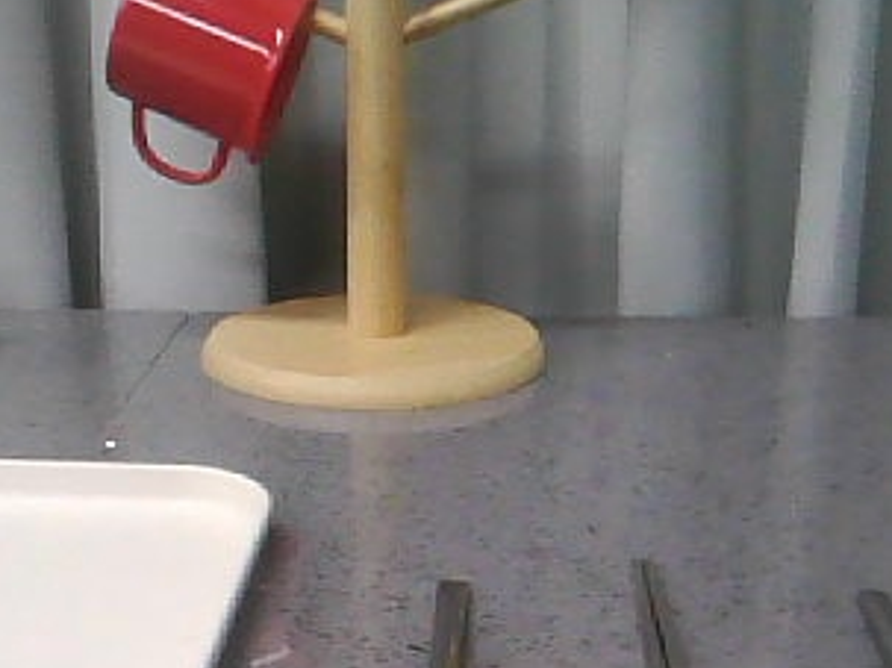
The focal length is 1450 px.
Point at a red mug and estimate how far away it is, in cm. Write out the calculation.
Position in the image: (213, 36)
Opposite edges: (111, 37), (282, 100)
Size in pixels = √((282 − 111)² + (100 − 37)²) = 182 px
True size ≈ 7.2 cm
Depth = focal length × true size ÷ size in pixels = 1450 × 7.2 ÷ 182 = 57.4 cm
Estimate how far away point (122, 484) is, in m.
0.465
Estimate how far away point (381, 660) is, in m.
0.371
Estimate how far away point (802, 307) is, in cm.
71.1
